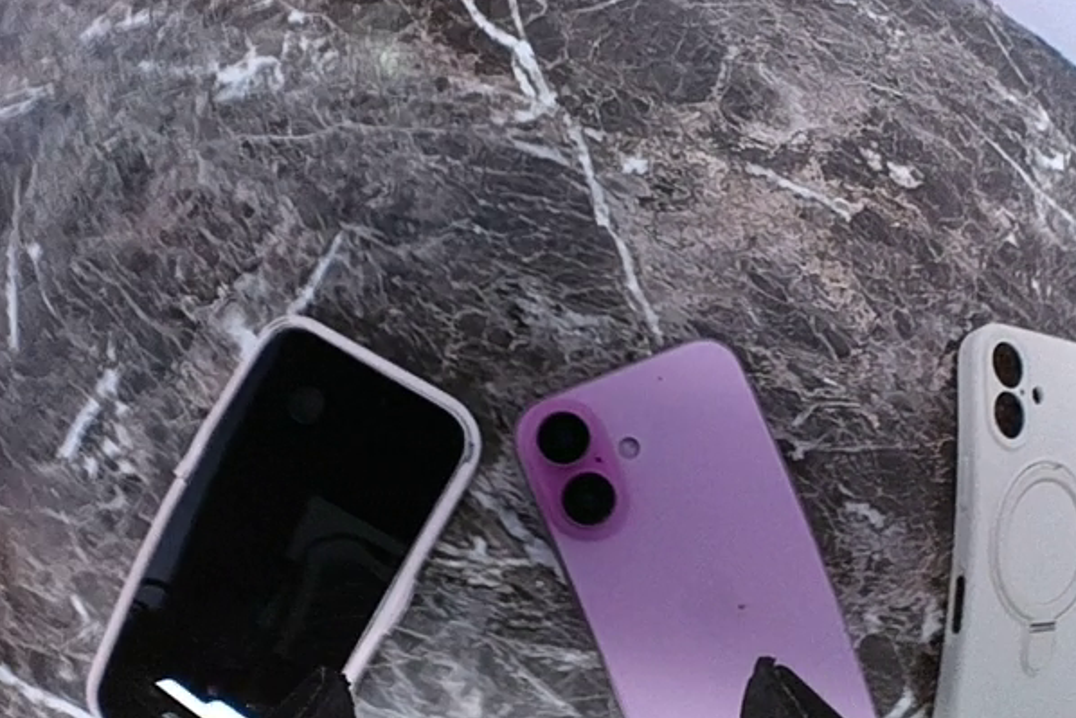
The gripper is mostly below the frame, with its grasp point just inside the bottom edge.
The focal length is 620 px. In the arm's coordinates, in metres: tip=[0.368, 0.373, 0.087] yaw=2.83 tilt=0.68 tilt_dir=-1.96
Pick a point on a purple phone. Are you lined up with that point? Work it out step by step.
Purple phone: pixel (709, 573)
Spot straight below the gripper: (536, 638)
Error right in the picture: about 0.048 m
Error up in the picture: about 0.018 m
Picture right, in the arm's axes = (cos(yaw), sin(yaw)) = (cos(2.83), sin(2.83)) = (-0.952, 0.307)
Picture up, in the arm's axes = (-sin(yaw), cos(yaw)) = (-0.307, -0.952)
Move = error right * picture right + error up * picture up = 0.048 * (-0.952, 0.307) + 0.018 * (-0.307, -0.952) = (-0.051, -0.002) m
New position = tip + move = (0.368, 0.373) + (-0.051, -0.002) = (0.317, 0.371) m
Distance to move = sqrt((-0.051)^2 + (-0.002)^2) = 0.051 m
Lined up (within 0.02 m)? 0.051 >= 0.02, so no
